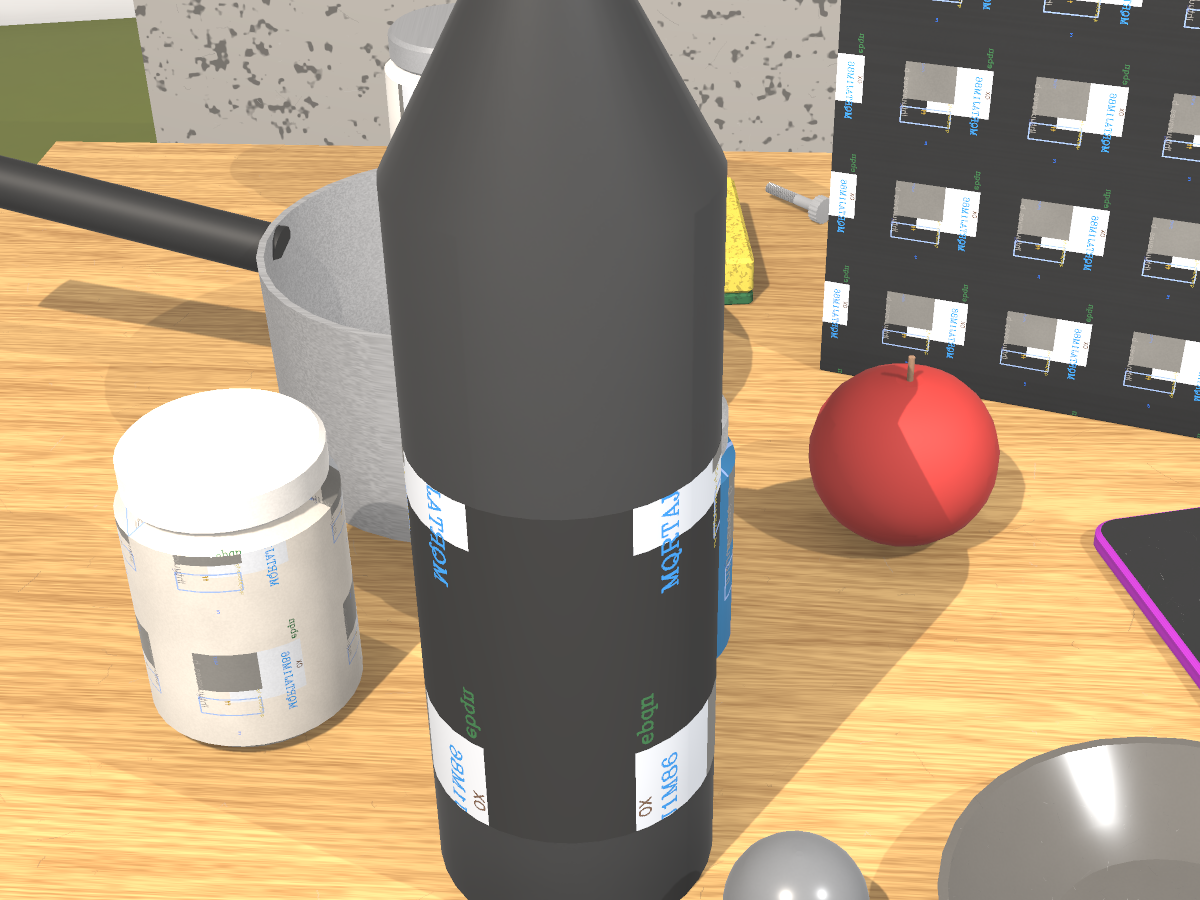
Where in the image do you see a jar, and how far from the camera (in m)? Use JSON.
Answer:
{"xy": [238, 566], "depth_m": 0.552}

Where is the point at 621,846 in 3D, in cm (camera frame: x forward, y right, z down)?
(51.1, 0.6, 11.6)

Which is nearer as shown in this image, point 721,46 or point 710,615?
point 710,615

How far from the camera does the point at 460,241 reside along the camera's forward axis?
40.6 cm

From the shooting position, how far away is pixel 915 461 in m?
0.648

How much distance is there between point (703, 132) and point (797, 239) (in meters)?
0.500

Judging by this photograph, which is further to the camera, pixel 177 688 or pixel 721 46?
pixel 721 46

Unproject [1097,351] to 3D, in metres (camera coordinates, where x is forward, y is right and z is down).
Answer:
(0.747, 0.213, -0.042)

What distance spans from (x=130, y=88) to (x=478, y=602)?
263.1 cm

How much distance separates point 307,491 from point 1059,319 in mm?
352

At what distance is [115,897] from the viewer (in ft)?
1.788

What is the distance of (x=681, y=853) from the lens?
0.529m

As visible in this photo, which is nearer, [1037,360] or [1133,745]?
[1133,745]

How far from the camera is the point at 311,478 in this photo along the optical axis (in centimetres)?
56.1

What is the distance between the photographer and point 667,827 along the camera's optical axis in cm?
51.7

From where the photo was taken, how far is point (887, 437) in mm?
651

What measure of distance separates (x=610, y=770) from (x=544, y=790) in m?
0.020

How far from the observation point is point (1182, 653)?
624mm
